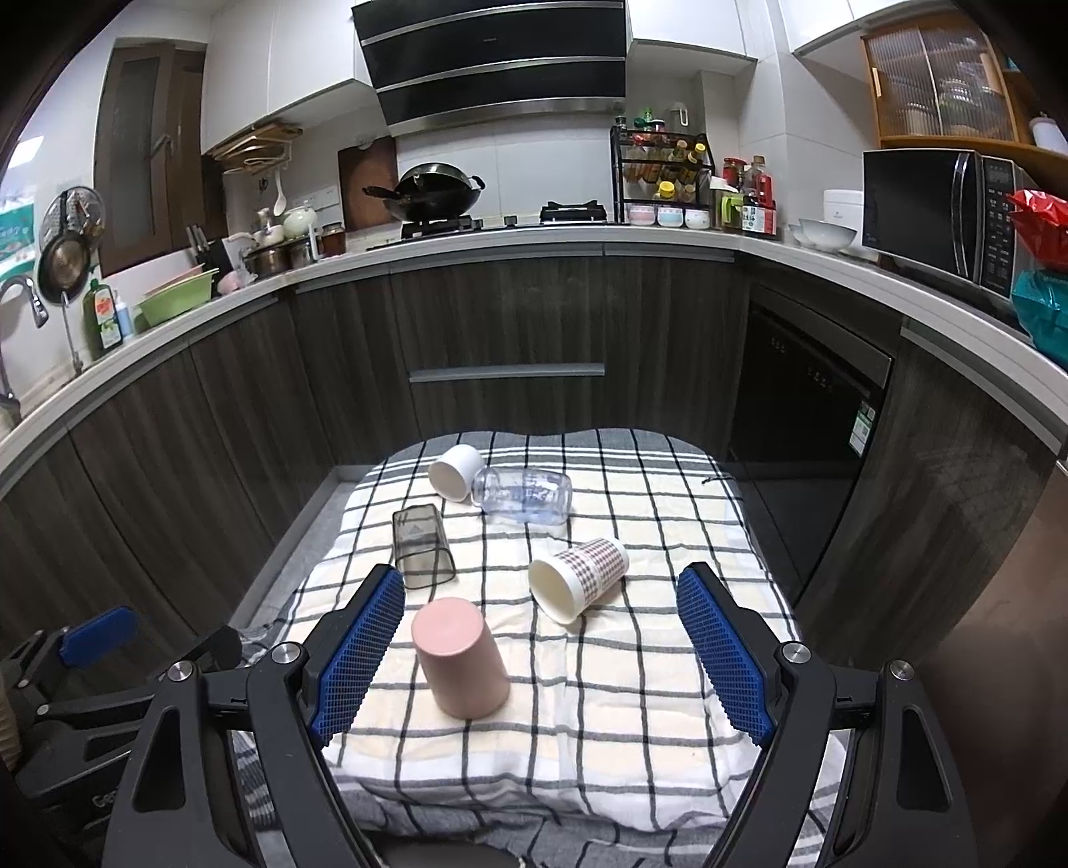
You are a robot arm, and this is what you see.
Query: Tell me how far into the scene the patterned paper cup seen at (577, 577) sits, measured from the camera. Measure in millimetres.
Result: Maybe 385 mm.
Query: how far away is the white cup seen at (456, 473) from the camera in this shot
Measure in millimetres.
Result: 562 mm.
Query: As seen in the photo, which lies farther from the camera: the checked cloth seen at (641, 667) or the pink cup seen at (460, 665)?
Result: That would be the checked cloth.
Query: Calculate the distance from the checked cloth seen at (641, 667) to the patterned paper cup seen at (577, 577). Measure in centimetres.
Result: roughly 11.2 cm
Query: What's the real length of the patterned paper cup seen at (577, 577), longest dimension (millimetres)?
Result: Maybe 103 mm.
